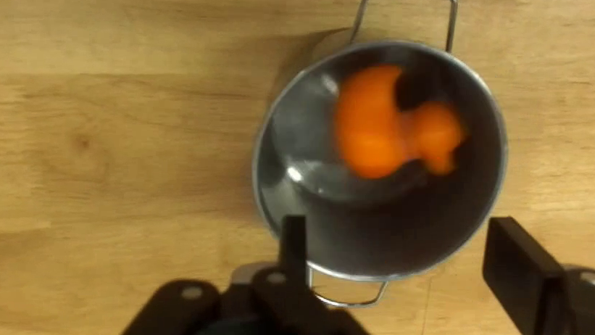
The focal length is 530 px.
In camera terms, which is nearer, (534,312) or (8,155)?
(534,312)

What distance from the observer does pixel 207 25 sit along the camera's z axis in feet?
0.787

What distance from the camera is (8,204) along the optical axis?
0.258 meters

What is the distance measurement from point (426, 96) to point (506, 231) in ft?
0.325

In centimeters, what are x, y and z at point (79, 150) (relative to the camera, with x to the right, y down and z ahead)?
(-10.3, -0.8, 25.3)

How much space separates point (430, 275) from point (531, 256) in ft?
0.574

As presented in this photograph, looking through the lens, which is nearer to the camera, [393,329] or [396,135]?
[396,135]

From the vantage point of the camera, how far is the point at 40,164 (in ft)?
0.831

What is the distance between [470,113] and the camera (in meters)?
0.229

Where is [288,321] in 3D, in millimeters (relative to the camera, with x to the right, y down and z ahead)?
(-2, 29, 99)

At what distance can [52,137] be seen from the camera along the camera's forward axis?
0.818ft

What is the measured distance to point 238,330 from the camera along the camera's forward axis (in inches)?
4.45

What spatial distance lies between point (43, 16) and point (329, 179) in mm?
145

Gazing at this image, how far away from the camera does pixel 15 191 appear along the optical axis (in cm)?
25.6

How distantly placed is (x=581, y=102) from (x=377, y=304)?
15.5 centimetres

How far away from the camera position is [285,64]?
0.250m

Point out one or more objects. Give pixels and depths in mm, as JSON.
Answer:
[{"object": "orange rubber duck", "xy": [369, 129], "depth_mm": 238}]

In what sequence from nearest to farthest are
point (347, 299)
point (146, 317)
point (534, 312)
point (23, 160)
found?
point (146, 317), point (534, 312), point (23, 160), point (347, 299)
